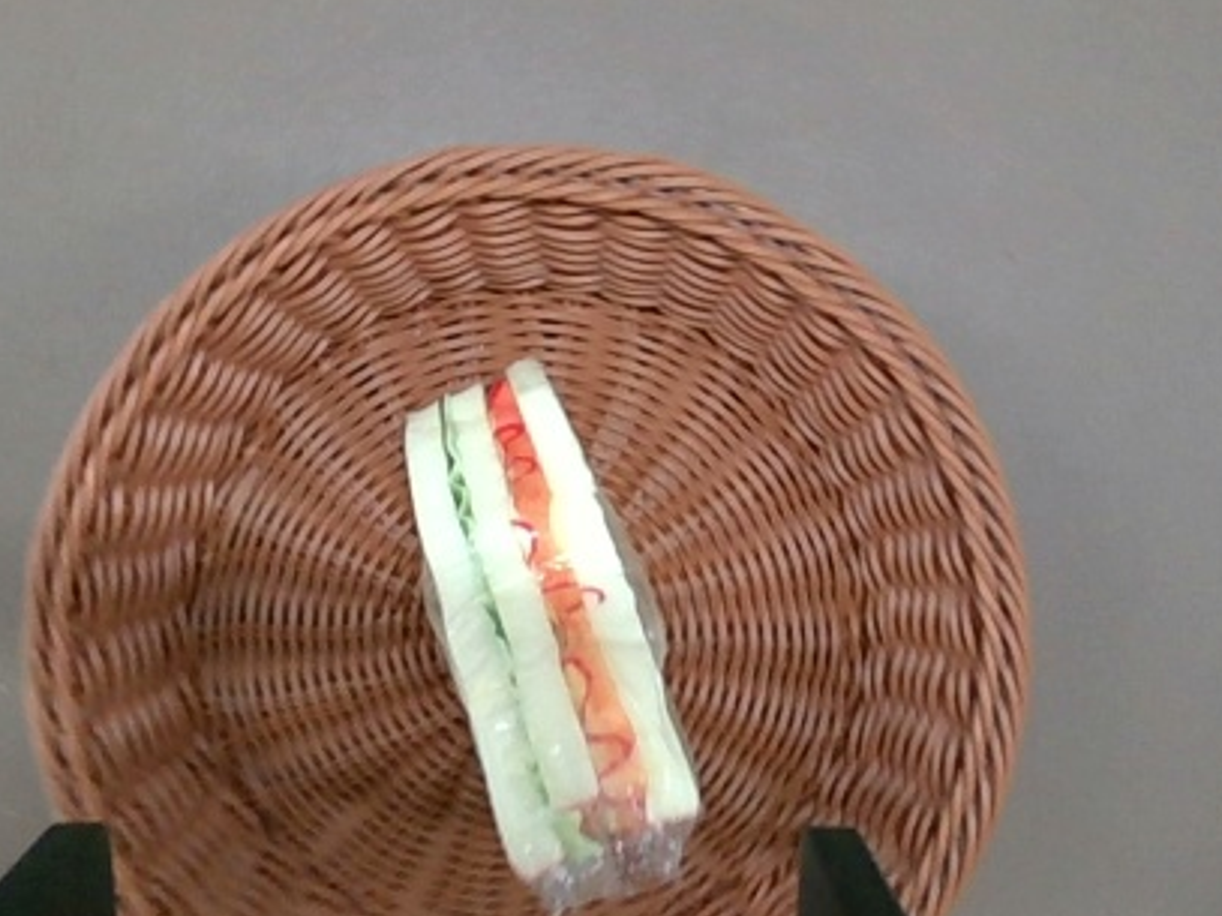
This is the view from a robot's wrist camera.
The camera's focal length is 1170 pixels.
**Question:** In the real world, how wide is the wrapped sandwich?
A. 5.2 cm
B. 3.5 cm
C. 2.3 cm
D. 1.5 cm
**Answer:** A. 5.2 cm

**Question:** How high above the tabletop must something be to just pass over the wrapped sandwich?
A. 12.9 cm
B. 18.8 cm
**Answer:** A. 12.9 cm

